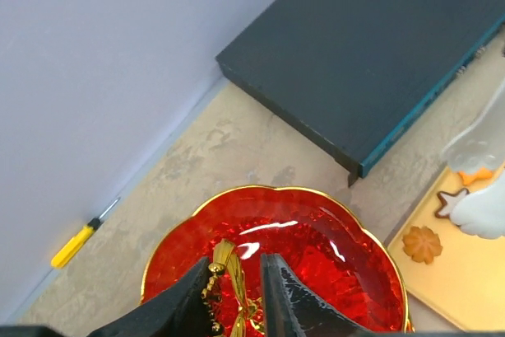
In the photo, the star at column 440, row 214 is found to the right of the gripper.
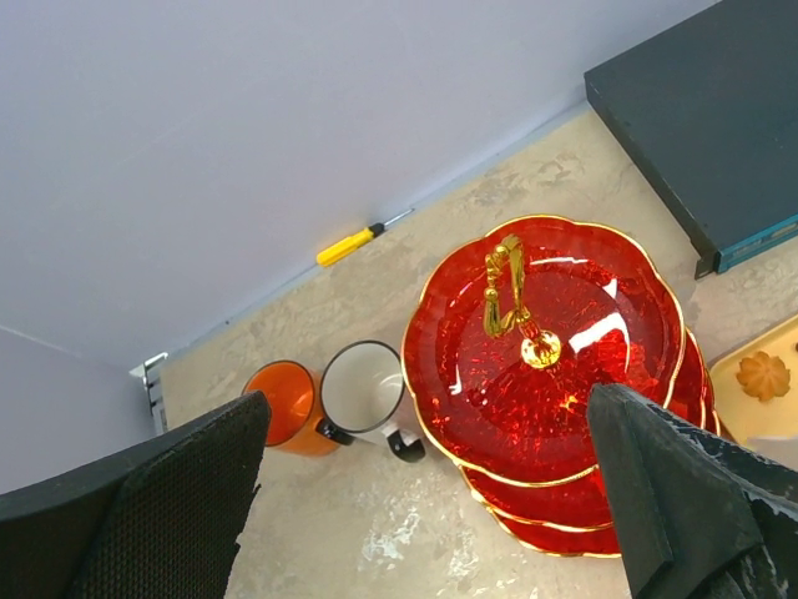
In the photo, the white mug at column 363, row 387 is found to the left of the gripper.
